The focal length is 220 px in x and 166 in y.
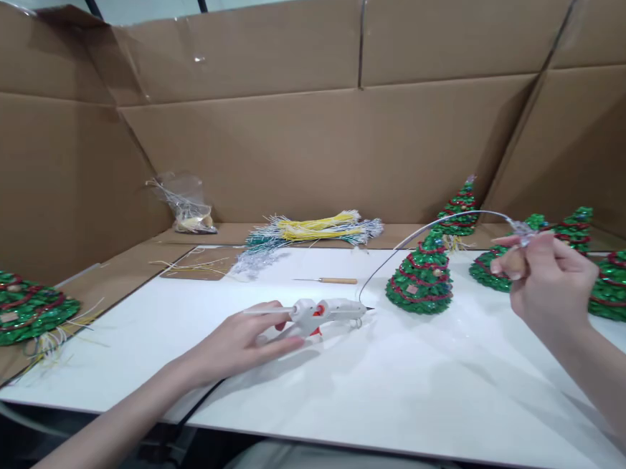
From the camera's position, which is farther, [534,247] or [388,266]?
[388,266]

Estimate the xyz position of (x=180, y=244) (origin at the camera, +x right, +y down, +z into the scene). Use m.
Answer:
(-0.372, 0.036, 0.636)

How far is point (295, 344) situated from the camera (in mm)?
256

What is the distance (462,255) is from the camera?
19.31 inches

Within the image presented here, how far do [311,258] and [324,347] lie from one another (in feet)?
0.819

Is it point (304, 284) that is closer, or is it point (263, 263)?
point (304, 284)

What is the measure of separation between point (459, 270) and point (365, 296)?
210mm

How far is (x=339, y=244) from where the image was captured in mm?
564

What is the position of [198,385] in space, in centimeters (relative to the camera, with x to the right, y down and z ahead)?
(-11.1, 19.3, 22.0)

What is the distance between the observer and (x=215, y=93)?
2.014 feet

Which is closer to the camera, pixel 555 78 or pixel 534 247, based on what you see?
pixel 534 247

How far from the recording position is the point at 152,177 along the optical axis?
0.679 m

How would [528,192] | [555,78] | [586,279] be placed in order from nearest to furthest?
1. [586,279]
2. [555,78]
3. [528,192]

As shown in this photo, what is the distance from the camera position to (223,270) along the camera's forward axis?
492mm

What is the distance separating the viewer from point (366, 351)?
295 millimetres

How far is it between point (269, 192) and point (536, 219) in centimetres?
57.5

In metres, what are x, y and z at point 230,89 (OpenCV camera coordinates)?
(-0.235, -0.554, 0.640)

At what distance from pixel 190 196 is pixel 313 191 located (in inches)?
15.50

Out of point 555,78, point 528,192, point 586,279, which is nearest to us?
point 586,279

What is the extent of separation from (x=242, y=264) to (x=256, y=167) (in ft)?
1.143

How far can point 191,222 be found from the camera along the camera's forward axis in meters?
0.670

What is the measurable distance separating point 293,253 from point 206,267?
7.83 inches

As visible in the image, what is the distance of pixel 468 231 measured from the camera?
575 mm
